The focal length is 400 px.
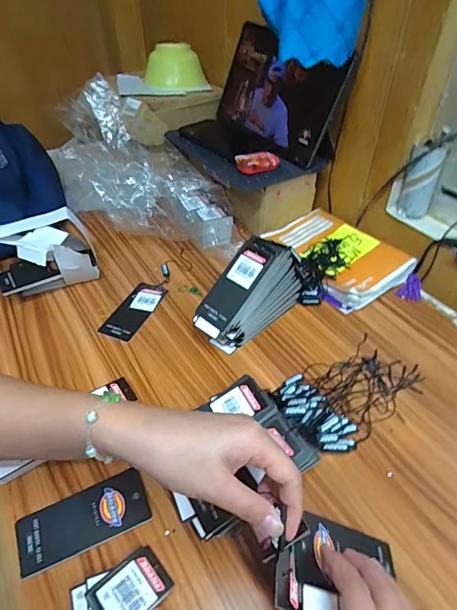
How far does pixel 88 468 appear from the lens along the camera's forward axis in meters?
0.386

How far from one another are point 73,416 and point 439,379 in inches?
15.99

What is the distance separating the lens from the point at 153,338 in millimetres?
518

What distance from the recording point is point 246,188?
0.603 m

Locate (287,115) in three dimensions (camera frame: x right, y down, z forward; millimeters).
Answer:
(97, -311, 652)

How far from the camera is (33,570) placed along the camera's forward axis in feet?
1.049

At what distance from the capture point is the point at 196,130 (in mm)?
767

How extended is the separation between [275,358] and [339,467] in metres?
0.148

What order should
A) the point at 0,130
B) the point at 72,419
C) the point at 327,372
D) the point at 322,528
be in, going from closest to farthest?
1. the point at 72,419
2. the point at 322,528
3. the point at 327,372
4. the point at 0,130

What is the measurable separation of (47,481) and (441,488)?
1.226 feet

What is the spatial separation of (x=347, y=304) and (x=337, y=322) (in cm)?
3.5

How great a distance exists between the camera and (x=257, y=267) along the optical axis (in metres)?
0.471

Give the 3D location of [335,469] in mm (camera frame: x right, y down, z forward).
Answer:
(104, 159, 385)

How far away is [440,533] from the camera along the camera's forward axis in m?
0.348

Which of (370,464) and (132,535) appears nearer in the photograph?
(132,535)

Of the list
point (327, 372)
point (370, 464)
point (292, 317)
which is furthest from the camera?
point (292, 317)

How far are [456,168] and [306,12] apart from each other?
0.296 m

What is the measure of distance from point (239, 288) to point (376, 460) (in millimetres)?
230

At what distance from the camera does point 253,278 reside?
0.469 meters

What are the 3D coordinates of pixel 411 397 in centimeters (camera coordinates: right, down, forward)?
(20.7, 10.5, 44.9)

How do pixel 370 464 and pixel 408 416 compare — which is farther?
pixel 408 416

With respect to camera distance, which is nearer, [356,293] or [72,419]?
[72,419]

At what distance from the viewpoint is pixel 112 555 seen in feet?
1.084
